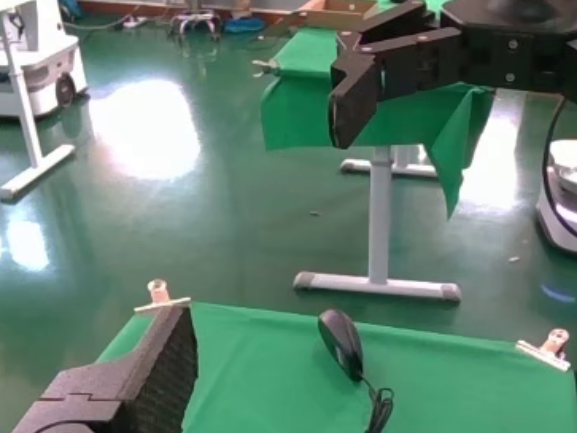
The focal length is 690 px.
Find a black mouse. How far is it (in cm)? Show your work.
Pixel: (337, 331)
Edge pixels: (327, 310), (362, 378)
Size in pixels = √((362 − 327)² + (378 − 310)²) = 76 px
True size ≈ 9.9 cm
Distance from the camera = focal length × true size / size in pixels = 690 × 9.9 / 76 = 89.9 cm
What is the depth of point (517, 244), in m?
2.71
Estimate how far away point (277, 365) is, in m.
0.87
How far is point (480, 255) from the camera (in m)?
2.63
